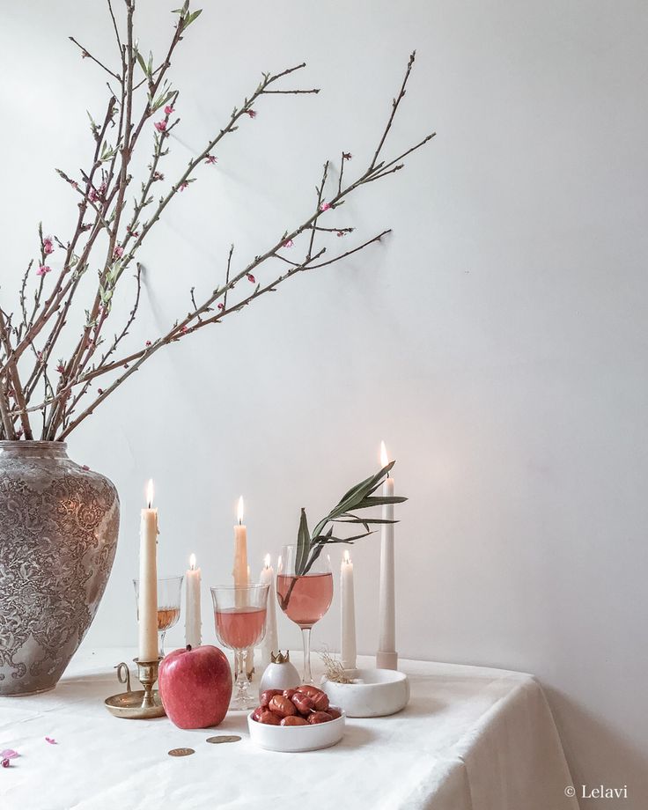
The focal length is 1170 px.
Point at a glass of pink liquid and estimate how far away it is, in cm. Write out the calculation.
Position in the image: (305, 595)
Edge pixels: (296, 546), (312, 681)
Apparent size = √((312 - 296)² + (681 - 546)²) = 136 px
Real size ≈ 15.2 cm
Distance = focal length × real size / apparent size = 1170 × 15.2 / 136 = 130.8 cm
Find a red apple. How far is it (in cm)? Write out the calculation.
Position in the image: (195, 686)
Edge pixels: (195, 647), (195, 727)
Apparent size = 727 - 647 = 80 px
Real size ≈ 8.2 cm
Distance = focal length × real size / apparent size = 1170 × 8.2 / 80 = 119.9 cm
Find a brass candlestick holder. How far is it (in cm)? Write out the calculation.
Position in the image: (139, 696)
Edge pixels: (130, 718), (146, 661)
Apparent size = √((146 - 130)² + (718 - 661)²) = 59 px
Real size ≈ 6.4 cm
Distance = focal length × real size / apparent size = 1170 × 6.4 / 59 = 126.9 cm
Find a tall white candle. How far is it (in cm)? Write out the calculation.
Position in the image: (386, 583)
Edge pixels: (383, 442), (386, 667)
Apparent size = √((386 - 383)² + (667 - 442)²) = 225 px
Real size ≈ 26.3 cm
Distance = focal length × real size / apparent size = 1170 × 26.3 / 225 = 136.8 cm
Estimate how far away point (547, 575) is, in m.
1.440
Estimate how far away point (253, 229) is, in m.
1.695
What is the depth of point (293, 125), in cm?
166.8
